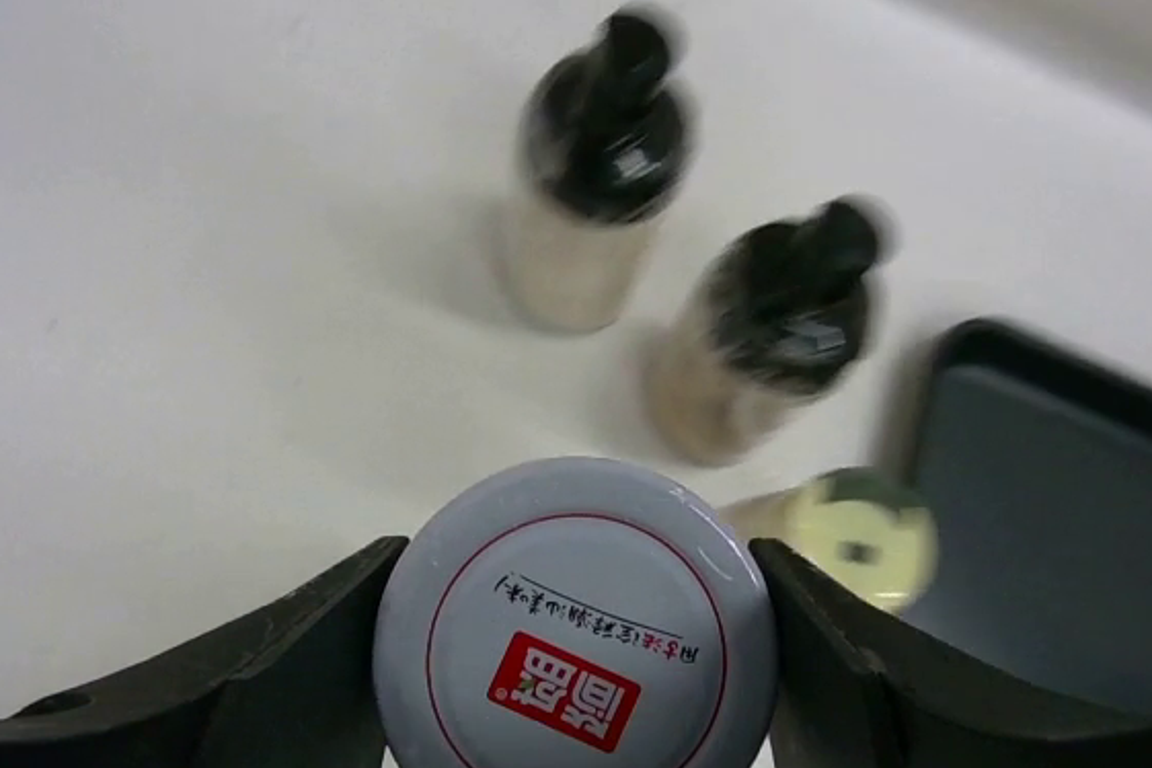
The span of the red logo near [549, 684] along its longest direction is 2.0 cm.
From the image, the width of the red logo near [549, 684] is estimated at 1.1 cm.
